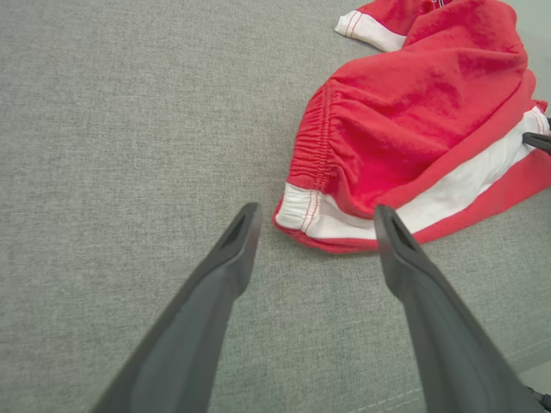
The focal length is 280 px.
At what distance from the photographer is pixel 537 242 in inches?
7.84

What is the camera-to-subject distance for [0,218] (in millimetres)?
135

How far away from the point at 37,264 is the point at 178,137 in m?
0.088

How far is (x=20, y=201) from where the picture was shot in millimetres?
139

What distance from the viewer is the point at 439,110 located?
159mm

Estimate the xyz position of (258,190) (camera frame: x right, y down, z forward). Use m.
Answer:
(-0.009, -0.009, 0.164)

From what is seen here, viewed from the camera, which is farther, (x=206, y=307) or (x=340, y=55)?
(x=340, y=55)

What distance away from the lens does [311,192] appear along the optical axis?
129 millimetres

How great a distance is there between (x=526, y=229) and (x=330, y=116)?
0.200m

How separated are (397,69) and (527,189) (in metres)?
0.174

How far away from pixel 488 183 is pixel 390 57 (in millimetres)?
121

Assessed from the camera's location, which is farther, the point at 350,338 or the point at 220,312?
the point at 350,338

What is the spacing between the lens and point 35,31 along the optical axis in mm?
180

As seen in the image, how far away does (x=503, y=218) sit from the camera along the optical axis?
0.649ft

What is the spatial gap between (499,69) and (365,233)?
0.160m

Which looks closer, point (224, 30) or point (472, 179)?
point (472, 179)

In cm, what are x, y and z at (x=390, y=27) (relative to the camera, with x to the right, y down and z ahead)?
(10.7, -16.8, 24.3)

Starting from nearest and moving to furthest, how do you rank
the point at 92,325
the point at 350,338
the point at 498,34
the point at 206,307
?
the point at 206,307 → the point at 92,325 → the point at 350,338 → the point at 498,34

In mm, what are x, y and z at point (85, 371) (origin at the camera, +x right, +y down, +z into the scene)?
(-79, 69, 124)

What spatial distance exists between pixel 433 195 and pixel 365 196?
0.055 m

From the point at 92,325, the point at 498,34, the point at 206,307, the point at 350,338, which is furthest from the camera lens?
the point at 498,34

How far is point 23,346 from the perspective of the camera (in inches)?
4.81

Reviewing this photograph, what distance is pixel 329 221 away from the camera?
136mm
